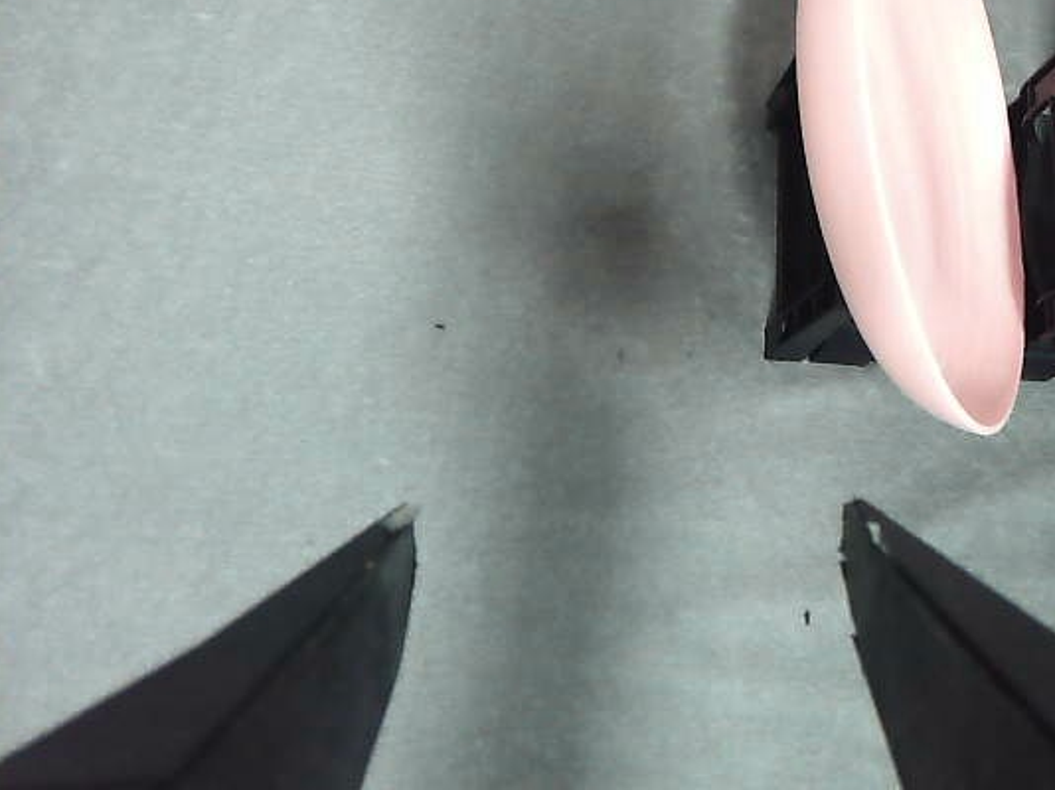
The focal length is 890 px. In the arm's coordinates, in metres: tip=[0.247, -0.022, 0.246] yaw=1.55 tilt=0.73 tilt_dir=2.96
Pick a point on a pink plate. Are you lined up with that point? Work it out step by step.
Pink plate: at (903, 107)
Going straight down, the gripper lands at: (550, 612)
Gap right in the picture ≈ 0.133 m
Gap up in the picture ≈ 0.192 m
Picture right, in the arm's axes = (cos(yaw), sin(yaw)) = (cos(1.55), sin(1.55)) = (0.021, 1.000)
Picture up, in the arm's axes = (-sin(yaw), cos(yaw)) = (-1.000, 0.021)
Move = gap right * picture right + gap up * picture up = 0.133 * (0.021, 1.000) + 0.192 * (-1.000, 0.021) = (-0.189, 0.137) m
Target = tip + move = (0.247, -0.022) + (-0.189, 0.137) = (0.058, 0.115) m
Distance to move = sqrt((-0.189)^2 + 0.137^2) = 0.233 m
Lined up (within 0.02 m)? 0.233 >= 0.02, so no
